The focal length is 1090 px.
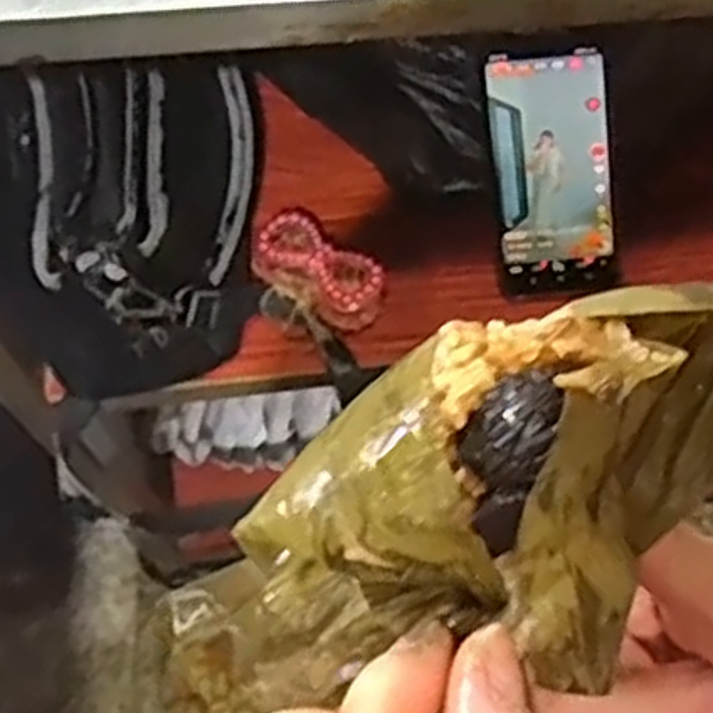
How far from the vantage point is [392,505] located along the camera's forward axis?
0.209m

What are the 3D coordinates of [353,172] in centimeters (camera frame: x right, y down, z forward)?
(-0.1, -12.5, 73.4)

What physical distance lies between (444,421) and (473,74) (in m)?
0.450

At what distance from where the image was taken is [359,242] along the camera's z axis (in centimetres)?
72.3

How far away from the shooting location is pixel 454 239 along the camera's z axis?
702 mm

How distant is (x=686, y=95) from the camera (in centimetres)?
70.3

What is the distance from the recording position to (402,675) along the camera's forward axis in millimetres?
212

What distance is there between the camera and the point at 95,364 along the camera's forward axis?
66.4cm

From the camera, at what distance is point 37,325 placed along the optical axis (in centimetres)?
64.2

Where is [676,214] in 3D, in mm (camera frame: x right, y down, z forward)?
(213, -94, 701)

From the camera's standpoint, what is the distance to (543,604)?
0.733 feet

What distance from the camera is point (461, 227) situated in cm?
70.1

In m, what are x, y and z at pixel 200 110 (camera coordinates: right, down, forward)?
(-0.104, -0.169, 0.752)
